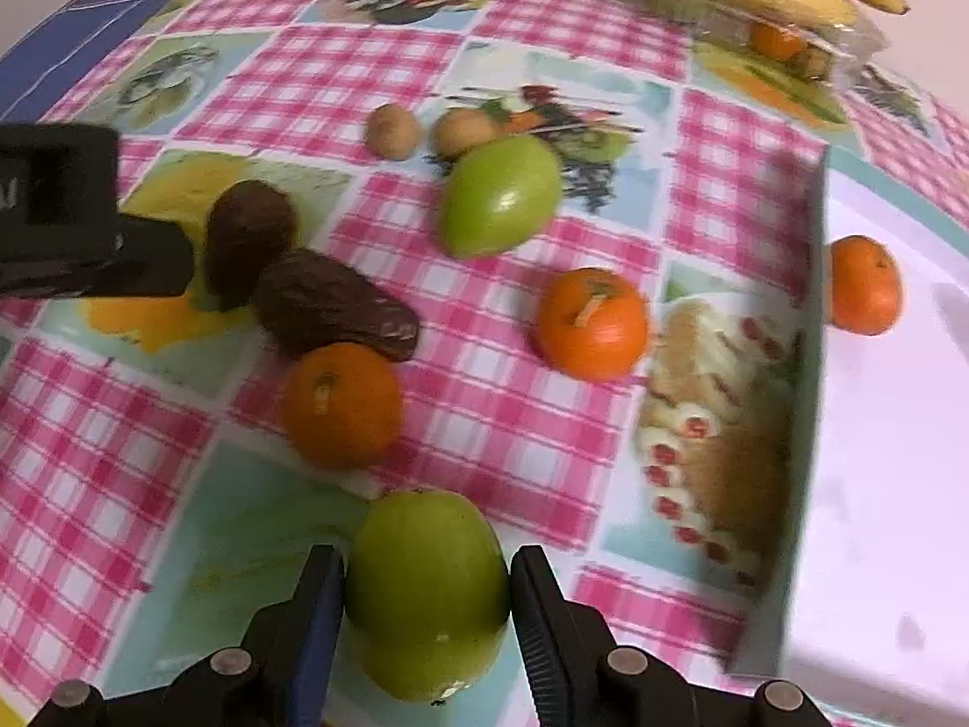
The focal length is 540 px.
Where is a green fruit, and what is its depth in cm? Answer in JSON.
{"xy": [426, 609], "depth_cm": 9.8}
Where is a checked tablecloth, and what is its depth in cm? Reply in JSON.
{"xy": [495, 417], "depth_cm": 16.7}
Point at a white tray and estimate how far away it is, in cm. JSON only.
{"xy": [806, 391], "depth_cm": 14.0}
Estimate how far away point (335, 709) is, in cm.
13.4
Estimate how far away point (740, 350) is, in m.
0.169
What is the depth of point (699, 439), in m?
0.159
